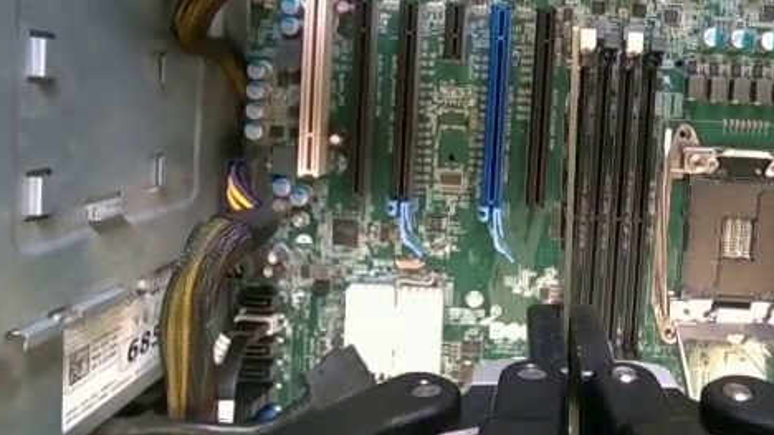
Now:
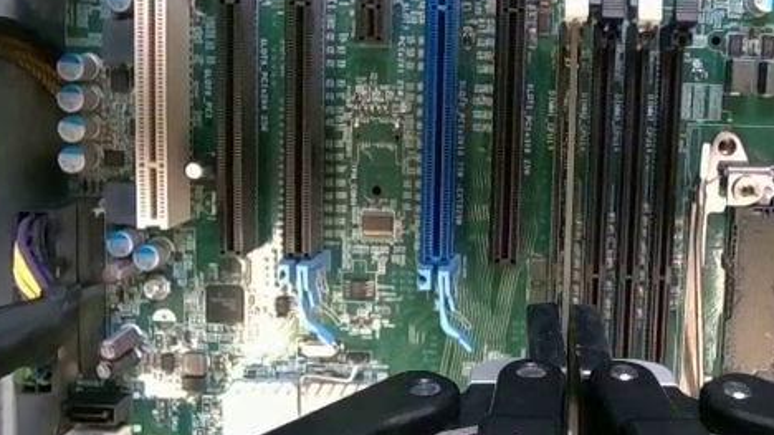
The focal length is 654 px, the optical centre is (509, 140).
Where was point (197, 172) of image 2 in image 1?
[337, 141]
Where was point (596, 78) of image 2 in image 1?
[599, 87]
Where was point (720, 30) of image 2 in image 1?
[682, 57]
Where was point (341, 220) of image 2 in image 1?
[426, 177]
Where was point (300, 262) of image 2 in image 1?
[402, 201]
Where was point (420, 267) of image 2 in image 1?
[481, 207]
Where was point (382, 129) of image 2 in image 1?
[457, 117]
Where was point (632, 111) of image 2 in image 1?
[622, 109]
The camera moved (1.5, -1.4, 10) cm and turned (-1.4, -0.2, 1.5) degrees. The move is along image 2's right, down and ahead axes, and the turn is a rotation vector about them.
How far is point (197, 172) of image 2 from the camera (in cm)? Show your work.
In image 1: (337, 141)
Lens distortion: small
Without the rotation = (337, 141) rotated by (1.4, 0.2, -1.5) degrees = (339, 129)
Disparity in x = 339 − 197 = 142 px
Pixels from centre = 339 − 509 = -170 px
Depth = (focal length × move right − pixels from centre × move ahead) / disparity = (654 × 1.5 − (-170) × 10) / 142 = (981 − (-1700)) / 142 = 2681 / 142 = 18.9 cm
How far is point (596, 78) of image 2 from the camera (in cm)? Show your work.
In image 1: (599, 87)
Lens distortion: small
Without the rotation = (599, 87) rotated by (1.4, 0.2, -1.5) degrees = (600, 68)
Disparity in y = 68 − 78 = -10 px
Pixels from centre = 68 − 140 = -72 px
Depth = (focal length × move down − pixels from centre × move ahead) / disparity = (654 × (-1.4) − (-72) × 10) / (-10) = (-915.6 − (-720)) / (-10) = -195.6 / (-10) = 19.6 cm
